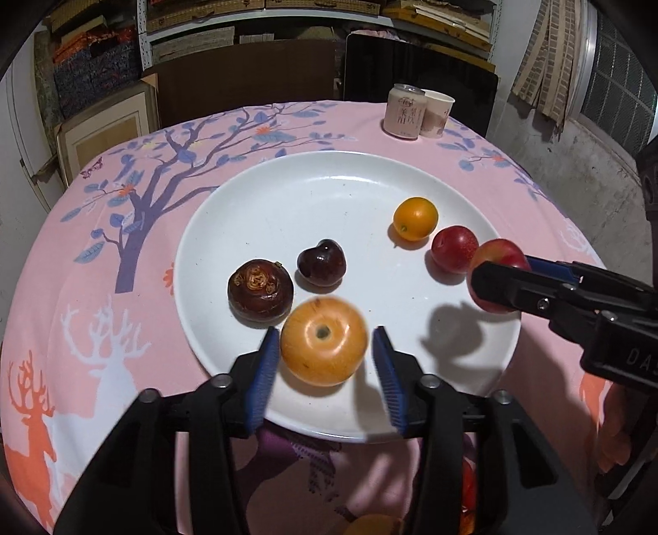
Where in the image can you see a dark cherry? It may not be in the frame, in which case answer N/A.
(x=322, y=262)
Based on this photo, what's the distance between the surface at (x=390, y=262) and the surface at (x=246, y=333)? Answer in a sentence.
The surface at (x=390, y=262) and the surface at (x=246, y=333) are 12.1 cm apart.
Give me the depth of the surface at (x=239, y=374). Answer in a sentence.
Measured from the camera, the surface at (x=239, y=374) is 8.2 cm away.
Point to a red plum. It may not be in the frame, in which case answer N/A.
(x=453, y=249)
